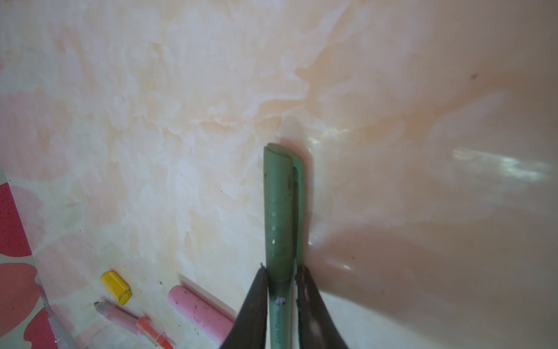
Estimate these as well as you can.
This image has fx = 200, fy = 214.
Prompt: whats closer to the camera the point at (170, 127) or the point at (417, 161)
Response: The point at (417, 161).

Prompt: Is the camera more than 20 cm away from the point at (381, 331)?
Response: No.

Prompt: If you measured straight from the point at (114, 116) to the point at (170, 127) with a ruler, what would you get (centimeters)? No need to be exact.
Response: About 6 cm.

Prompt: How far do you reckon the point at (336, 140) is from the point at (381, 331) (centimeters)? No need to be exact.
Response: About 8 cm.

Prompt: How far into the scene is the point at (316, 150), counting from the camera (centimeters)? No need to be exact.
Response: About 8 cm.

